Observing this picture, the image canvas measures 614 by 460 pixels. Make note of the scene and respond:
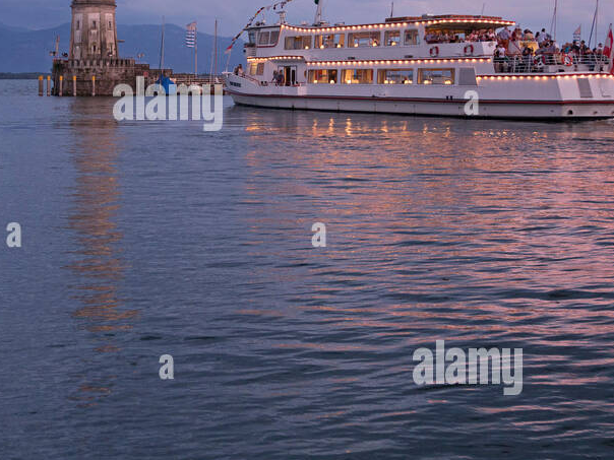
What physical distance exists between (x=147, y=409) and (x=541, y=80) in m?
69.8

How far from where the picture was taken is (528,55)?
80949 millimetres

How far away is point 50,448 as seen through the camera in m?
10.2

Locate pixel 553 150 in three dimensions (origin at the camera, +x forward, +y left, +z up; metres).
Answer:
(53.15, -12.12, 4.00)

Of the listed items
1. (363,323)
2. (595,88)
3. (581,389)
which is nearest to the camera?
(581,389)

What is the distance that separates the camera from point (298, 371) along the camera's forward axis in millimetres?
13109

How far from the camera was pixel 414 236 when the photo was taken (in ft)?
81.1

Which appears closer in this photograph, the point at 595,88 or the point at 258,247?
the point at 258,247

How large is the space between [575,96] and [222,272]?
6175cm

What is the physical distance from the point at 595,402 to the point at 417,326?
12.2 ft

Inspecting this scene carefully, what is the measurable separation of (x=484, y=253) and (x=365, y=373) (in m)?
9.86

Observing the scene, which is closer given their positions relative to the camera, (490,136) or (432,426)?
(432,426)

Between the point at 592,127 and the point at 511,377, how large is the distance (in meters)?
65.0

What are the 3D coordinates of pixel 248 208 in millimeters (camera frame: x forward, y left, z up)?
(29191, 1654, 601)

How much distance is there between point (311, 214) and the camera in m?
28.1

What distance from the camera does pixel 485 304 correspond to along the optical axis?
1740 centimetres

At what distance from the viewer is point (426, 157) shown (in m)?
47.9

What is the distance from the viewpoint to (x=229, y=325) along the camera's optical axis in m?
15.4

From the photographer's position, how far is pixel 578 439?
438 inches

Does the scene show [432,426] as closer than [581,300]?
Yes

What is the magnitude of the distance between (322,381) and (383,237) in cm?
1197

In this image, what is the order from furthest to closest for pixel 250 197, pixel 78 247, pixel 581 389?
pixel 250 197
pixel 78 247
pixel 581 389

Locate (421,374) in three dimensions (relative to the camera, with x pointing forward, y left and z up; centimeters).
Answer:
(1318, -138, -176)
